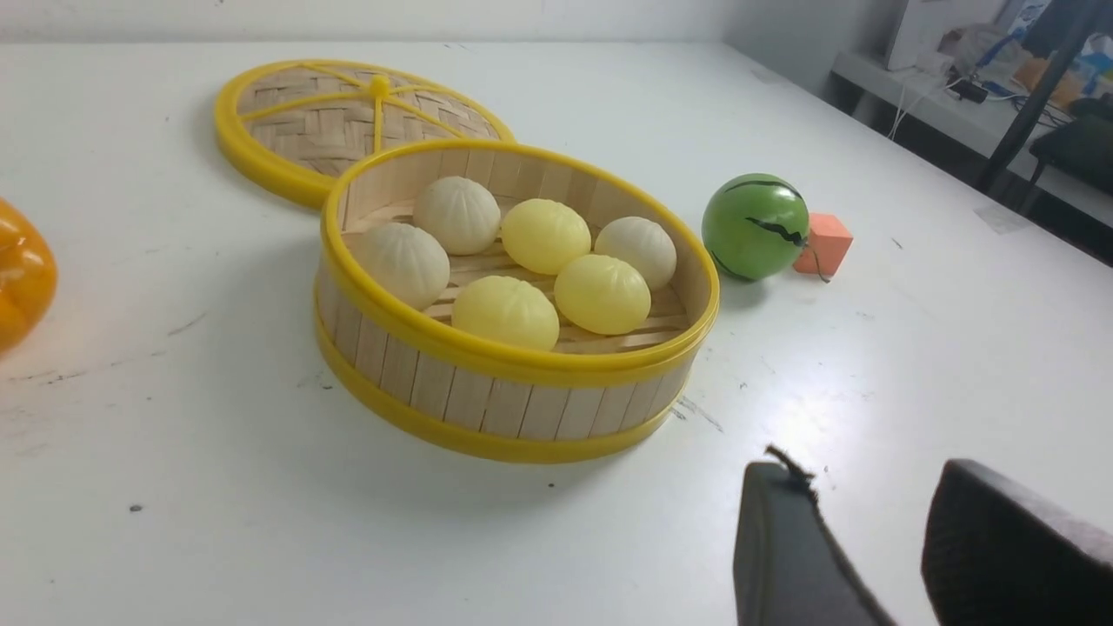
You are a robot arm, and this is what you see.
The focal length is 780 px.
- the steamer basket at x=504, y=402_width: 7.5 inches.
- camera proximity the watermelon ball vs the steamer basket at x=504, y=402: The steamer basket.
